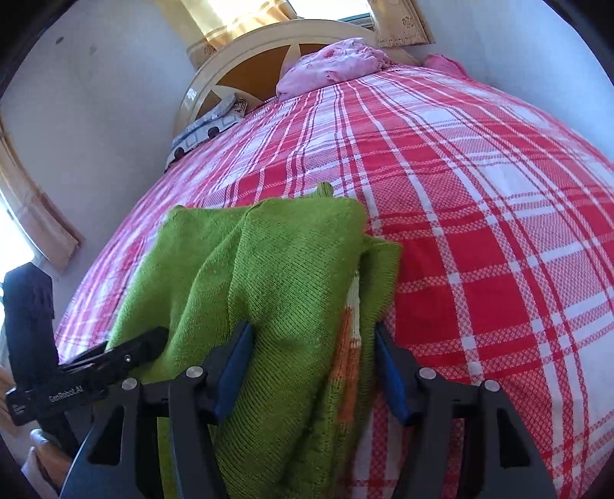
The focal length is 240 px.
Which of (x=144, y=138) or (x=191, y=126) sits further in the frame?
(x=144, y=138)

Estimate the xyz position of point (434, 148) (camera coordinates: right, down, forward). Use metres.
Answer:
(0.126, -0.117, 0.192)

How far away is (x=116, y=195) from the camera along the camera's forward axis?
1.381 metres

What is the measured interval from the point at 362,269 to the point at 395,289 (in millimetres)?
21

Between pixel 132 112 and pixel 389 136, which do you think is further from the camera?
pixel 132 112

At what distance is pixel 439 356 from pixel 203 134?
1.470 meters

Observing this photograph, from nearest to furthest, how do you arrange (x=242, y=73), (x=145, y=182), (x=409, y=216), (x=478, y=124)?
(x=409, y=216) → (x=478, y=124) → (x=242, y=73) → (x=145, y=182)

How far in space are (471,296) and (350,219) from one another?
7.7 centimetres

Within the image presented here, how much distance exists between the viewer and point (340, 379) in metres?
0.087

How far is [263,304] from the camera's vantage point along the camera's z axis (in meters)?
0.109

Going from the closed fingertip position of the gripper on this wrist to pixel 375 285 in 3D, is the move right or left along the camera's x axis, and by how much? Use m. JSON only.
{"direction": "right", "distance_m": 0.033}

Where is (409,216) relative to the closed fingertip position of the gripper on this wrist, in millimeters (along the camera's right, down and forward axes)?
(69, -70, 21)

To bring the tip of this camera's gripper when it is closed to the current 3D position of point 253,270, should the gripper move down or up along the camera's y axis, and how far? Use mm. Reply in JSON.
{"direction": "up", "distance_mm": 34}

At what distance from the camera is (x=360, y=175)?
0.207 meters

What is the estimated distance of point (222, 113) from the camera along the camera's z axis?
108.3cm

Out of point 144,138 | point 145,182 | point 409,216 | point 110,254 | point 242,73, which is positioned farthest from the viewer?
point 145,182

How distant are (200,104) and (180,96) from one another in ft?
0.710

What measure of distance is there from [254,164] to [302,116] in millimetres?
222

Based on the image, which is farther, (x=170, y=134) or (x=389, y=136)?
(x=170, y=134)

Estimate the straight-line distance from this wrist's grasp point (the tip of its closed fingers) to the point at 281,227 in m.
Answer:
0.060

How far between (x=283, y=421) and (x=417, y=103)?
1.459 ft

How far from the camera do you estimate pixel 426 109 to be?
0.873 ft

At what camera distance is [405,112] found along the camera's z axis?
0.280m

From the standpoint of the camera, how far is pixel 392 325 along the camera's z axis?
11.1cm

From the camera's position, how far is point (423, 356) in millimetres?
94

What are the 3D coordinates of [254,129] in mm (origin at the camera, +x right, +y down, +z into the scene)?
(-163, -414, 624)

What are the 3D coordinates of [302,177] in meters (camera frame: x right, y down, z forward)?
(-0.007, -0.098, 0.251)
